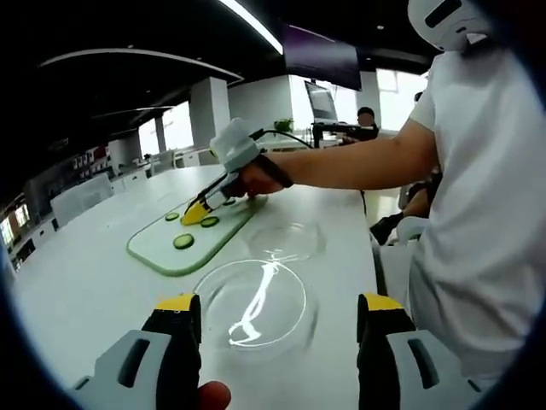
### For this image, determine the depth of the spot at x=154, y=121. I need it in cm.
484.1 cm

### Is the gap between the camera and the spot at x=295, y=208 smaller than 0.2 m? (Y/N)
N

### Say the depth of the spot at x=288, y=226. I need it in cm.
27.2 cm

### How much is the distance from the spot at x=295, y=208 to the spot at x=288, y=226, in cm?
6.5 cm

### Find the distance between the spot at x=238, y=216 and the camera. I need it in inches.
12.0 in

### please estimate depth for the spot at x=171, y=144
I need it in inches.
197.0 in

